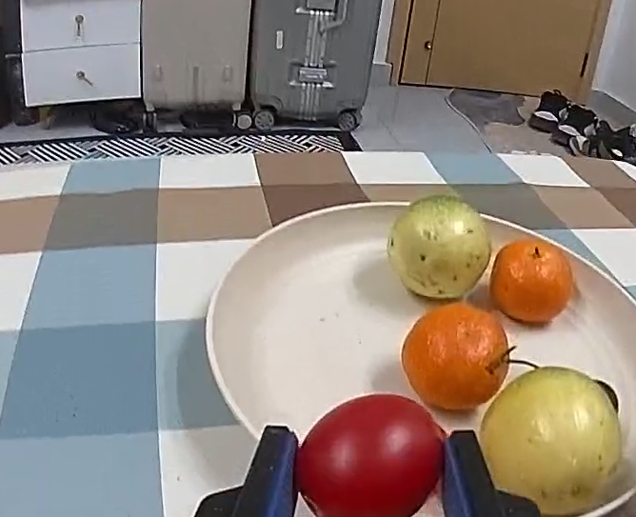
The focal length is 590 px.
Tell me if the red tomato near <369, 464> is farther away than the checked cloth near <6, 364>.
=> no
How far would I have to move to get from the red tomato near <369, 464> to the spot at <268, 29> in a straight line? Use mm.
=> roughly 1544 millimetres
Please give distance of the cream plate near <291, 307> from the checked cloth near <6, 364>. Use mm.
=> roughly 131 millimetres
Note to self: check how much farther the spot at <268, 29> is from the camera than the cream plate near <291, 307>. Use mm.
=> roughly 1231 millimetres
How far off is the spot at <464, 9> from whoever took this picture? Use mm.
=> roughly 2023 millimetres
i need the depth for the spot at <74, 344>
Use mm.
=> roughly 238 millimetres
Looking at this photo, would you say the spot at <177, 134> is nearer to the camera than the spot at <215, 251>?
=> no
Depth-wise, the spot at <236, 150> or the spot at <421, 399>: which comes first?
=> the spot at <421, 399>
